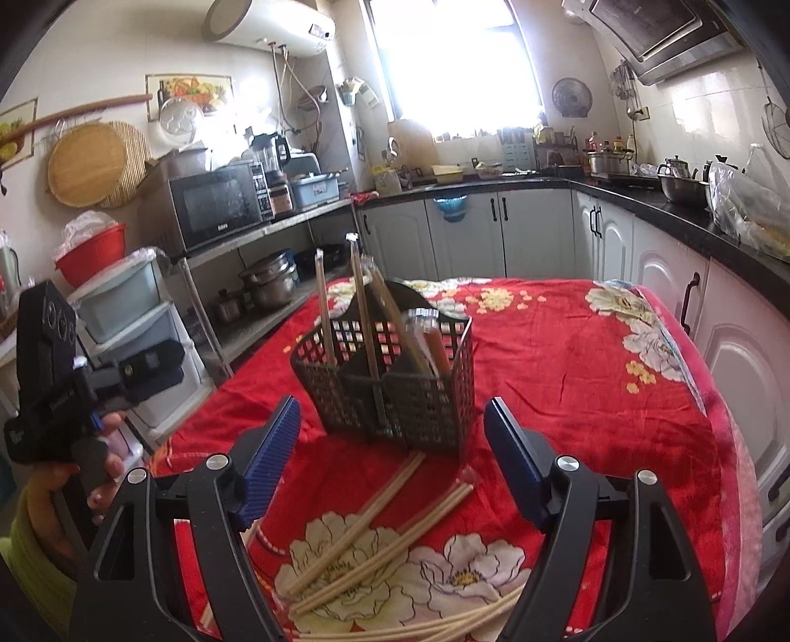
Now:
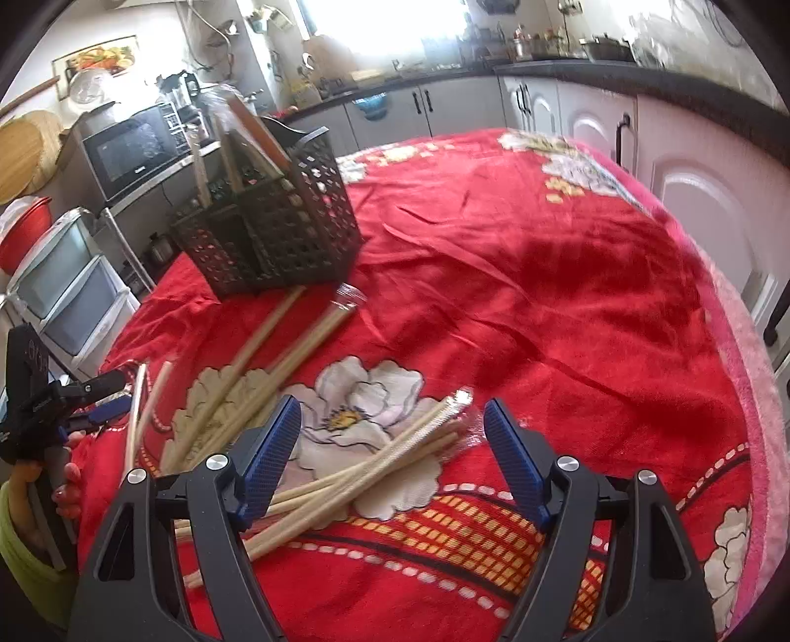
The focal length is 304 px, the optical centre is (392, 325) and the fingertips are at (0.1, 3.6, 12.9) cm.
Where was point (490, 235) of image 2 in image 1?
[583, 436]
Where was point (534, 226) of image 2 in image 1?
[617, 429]
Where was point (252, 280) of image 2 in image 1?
[371, 431]
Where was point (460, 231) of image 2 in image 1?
[562, 431]
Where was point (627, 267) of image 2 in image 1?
[676, 467]
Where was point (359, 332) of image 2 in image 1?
[479, 512]
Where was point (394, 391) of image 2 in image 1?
[504, 562]
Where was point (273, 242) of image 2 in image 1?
[407, 416]
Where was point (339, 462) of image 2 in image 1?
[460, 607]
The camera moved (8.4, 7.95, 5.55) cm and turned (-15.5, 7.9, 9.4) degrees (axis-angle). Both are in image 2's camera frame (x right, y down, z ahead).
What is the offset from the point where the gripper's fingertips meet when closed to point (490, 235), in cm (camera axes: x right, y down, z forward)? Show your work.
In image 1: (583, 436)
Lens distortion: too large to triangulate
Depth by eye ~ 22.1 cm
Right of the camera ~ 7.7 cm
Down from the camera ~ -7.0 cm
From the fingertips = (right, down, depth) - fingertips = (7.7, -7.0, 22.1) - (0.1, 3.6, 12.9) = (7.6, -10.6, 9.2) cm
Is that point where the fingertips would close? no
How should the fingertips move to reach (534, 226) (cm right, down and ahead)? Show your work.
In image 1: (617, 429)
Lens distortion: too large to triangulate
Depth by eye ~ 21.6 cm
Right of the camera ~ 11.4 cm
Down from the camera ~ -7.9 cm
From the fingertips = (right, down, depth) - fingertips = (11.4, -7.9, 21.6) - (0.1, 3.6, 12.9) = (11.3, -11.5, 8.7) cm
Is that point where the fingertips would close? no
